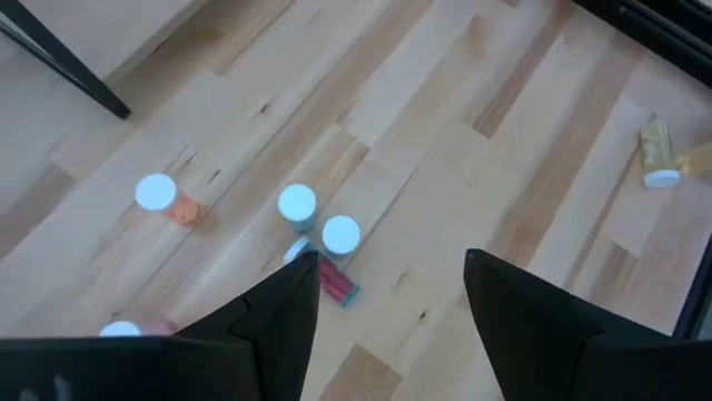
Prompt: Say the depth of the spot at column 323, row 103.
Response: The camera is 13.6 inches from the spot at column 323, row 103.

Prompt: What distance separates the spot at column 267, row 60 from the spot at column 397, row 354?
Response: About 11.6 inches apart.

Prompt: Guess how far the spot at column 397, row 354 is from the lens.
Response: 11.5 inches or so.

